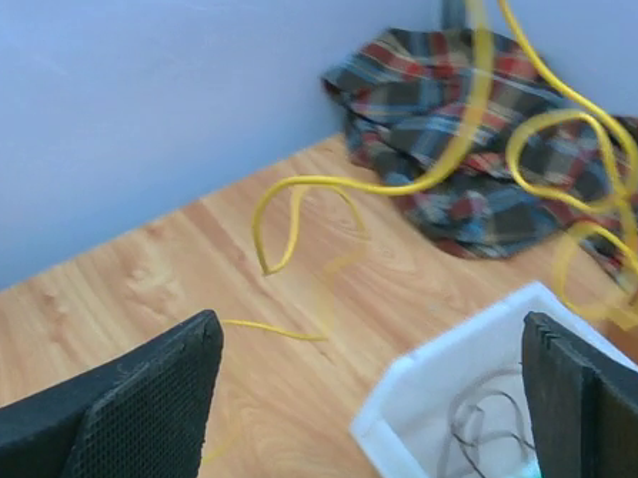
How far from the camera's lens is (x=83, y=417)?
88 millimetres

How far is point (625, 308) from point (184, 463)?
0.448 m

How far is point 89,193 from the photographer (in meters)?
0.691

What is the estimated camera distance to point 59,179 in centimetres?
66.4

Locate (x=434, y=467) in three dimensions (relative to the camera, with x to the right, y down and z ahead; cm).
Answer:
(8.7, 17.1, 44.8)

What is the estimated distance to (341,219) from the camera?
26.20 inches

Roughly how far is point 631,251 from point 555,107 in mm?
222

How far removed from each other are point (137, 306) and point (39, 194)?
0.167 metres

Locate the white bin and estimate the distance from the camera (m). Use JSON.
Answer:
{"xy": [427, 401], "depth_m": 0.471}

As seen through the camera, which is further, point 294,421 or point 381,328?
point 381,328

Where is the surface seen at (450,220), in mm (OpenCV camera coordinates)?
(136, -19, 618)

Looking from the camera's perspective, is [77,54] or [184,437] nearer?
[184,437]

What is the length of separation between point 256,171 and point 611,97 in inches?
17.52

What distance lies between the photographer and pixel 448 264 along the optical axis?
60.0 centimetres

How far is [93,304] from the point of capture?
2.001 ft

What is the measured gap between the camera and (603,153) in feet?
2.208

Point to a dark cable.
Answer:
[470,443]

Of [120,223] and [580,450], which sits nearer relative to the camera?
[580,450]

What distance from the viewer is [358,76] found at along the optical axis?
0.761 metres
